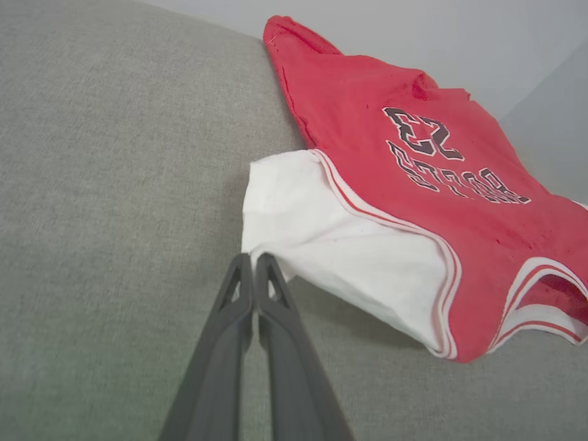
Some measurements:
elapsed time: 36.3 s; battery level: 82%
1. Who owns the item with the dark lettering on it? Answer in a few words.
Can't tell from the photo
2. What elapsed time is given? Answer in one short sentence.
The elapsed time is 36.3 s.
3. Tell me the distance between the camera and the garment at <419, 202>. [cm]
The depth at the garment at <419, 202> is 26.3 cm.
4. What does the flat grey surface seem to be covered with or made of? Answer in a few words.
Woven grey fabric
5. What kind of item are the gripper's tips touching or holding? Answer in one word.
Clothing
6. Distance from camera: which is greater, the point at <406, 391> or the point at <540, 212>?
Between the point at <540, 212> and the point at <406, 391>, the one that lies farther from the camera is the point at <540, 212>.
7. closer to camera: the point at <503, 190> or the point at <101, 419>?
Of the point at <503, 190> and the point at <101, 419>, nearest the camera position is the point at <101, 419>.
